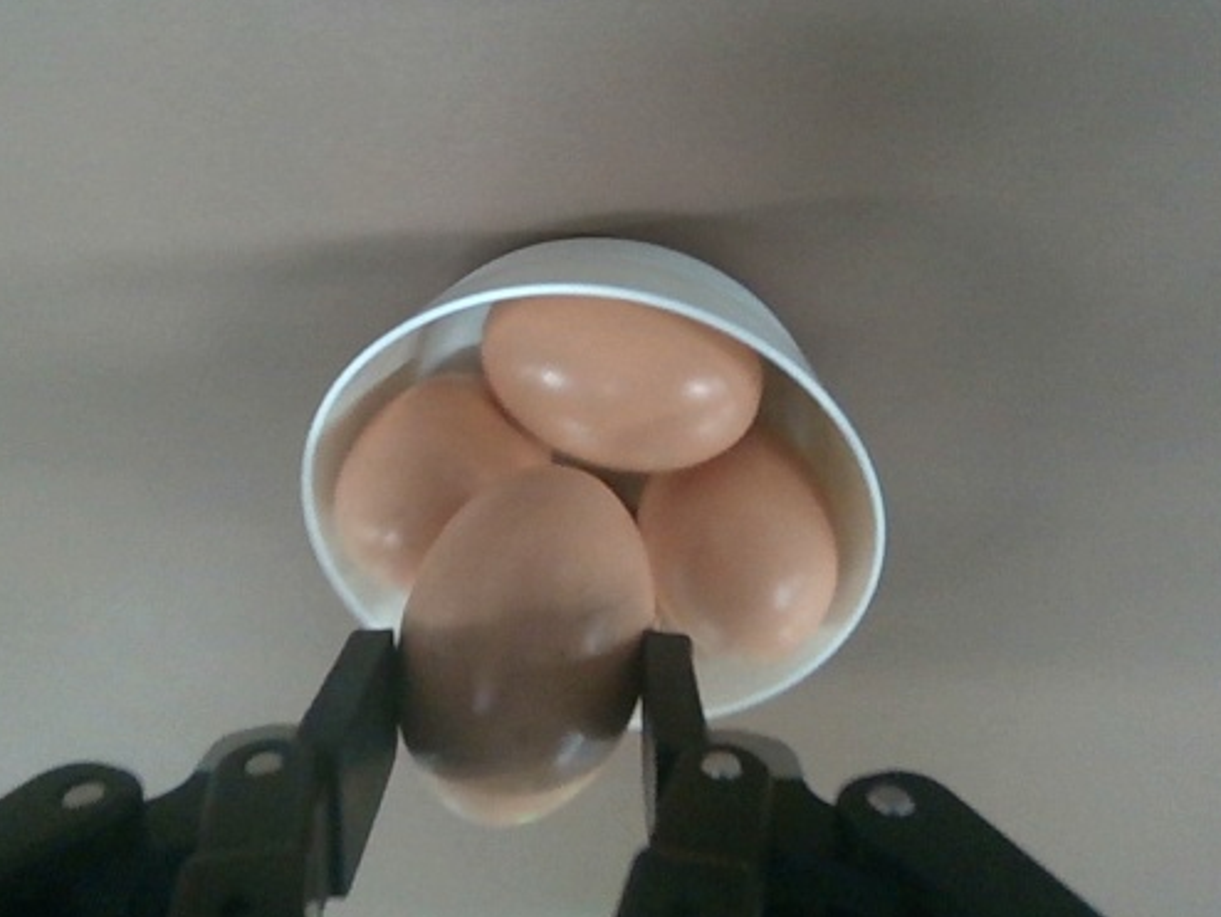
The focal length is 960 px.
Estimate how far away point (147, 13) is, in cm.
19.9
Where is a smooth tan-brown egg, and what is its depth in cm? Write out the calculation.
Pixel: (737, 530)
Opposite edges: (699, 466), (787, 651)
Span in the image = √((787 − 699)² + (651 − 466)²) = 205 px
Real span ≈ 4.2 cm
Depth = focal length × real span ÷ span in the image = 960 × 4.2 ÷ 205 = 19.7 cm
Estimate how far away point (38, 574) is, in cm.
29.7
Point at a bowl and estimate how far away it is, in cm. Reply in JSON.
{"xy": [572, 263], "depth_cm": 18.9}
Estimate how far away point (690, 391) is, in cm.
17.9
